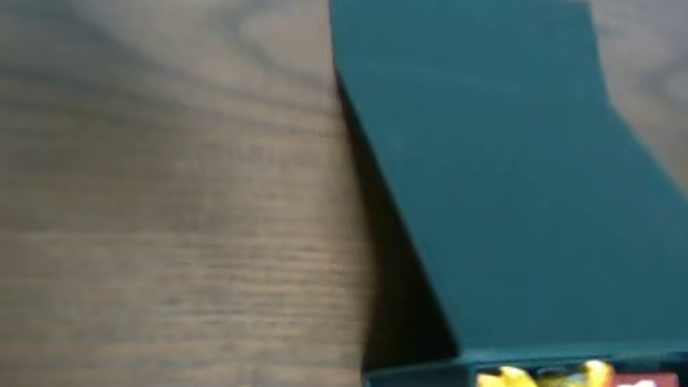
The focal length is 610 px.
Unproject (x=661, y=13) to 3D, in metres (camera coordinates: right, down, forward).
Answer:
(0.239, -0.135, 0.489)

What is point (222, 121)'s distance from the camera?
0.30 m

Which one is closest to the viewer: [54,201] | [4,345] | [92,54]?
[4,345]

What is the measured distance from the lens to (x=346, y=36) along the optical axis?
1.140 ft

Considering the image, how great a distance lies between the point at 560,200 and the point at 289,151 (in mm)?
143

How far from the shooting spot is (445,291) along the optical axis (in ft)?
0.80

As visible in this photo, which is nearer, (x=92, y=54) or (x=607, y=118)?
(x=92, y=54)

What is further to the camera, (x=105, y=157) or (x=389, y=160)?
(x=389, y=160)

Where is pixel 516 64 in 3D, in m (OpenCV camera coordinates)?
(0.108, -0.081, 0.402)

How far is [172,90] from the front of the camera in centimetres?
29.0

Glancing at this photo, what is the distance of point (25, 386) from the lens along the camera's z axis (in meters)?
0.22

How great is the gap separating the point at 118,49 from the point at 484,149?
193 mm

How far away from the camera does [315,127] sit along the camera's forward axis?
1.050 ft

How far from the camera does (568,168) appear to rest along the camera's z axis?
351 mm

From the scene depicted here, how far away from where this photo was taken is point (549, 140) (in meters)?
0.37

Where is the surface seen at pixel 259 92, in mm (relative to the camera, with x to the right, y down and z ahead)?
(-44, -51, 311)

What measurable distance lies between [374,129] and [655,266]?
0.16 m

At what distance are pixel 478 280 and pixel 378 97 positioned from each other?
0.12m

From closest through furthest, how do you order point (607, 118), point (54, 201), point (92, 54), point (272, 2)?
point (54, 201) → point (92, 54) → point (272, 2) → point (607, 118)

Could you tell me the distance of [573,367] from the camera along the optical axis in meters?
0.27

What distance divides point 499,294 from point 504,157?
102mm

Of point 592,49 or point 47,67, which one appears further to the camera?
point 592,49

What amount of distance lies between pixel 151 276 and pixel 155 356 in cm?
3.5
